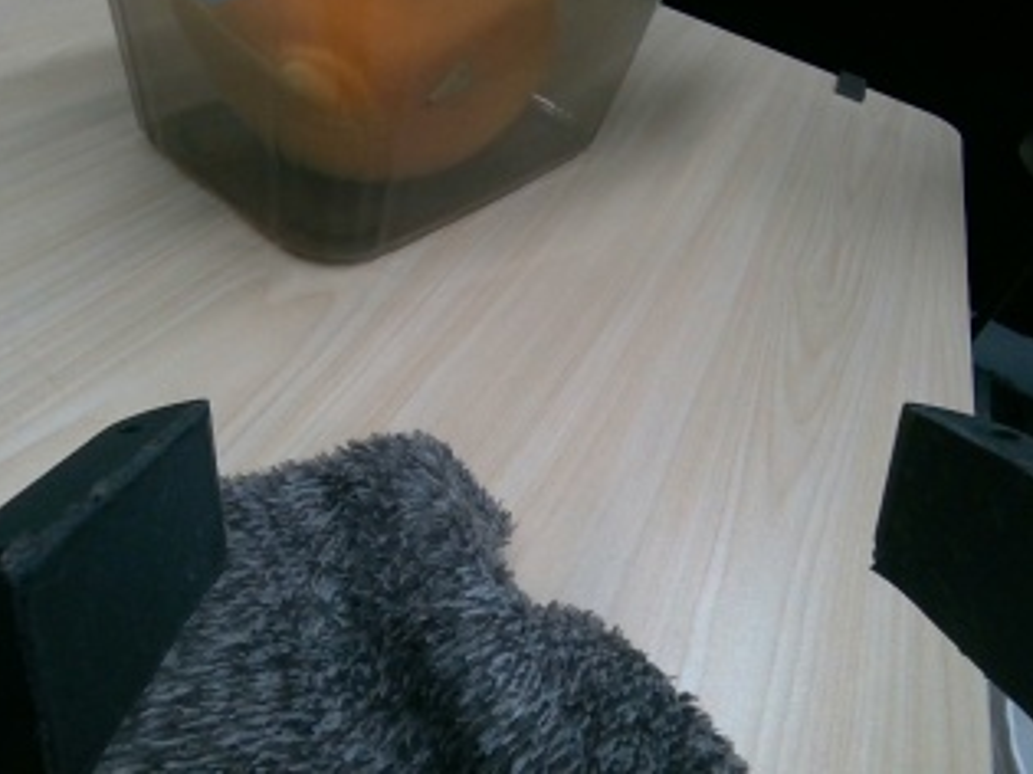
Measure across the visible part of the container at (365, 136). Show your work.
Physical size ≈ 20.5 cm
Edge pixels: (142, 126), (601, 126)
Size in the image = 601 − 142 = 459 px
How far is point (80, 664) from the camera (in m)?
0.06
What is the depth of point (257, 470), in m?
0.20
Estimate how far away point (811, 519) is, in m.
0.23
